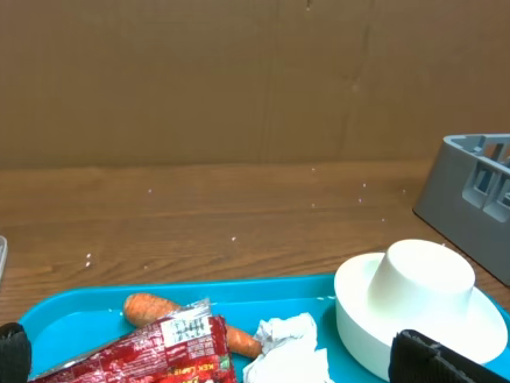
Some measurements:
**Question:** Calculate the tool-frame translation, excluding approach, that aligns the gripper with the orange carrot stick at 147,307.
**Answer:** The sideways and vertical offset from the gripper's axis to the orange carrot stick at 147,307 is 5.1 cm left and 13.1 cm down.

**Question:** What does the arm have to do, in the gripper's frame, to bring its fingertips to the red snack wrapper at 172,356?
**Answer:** Estimate: 2.7 cm left, 13.6 cm down and 12.2 cm forward.

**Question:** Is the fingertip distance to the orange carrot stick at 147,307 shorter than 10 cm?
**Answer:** No.

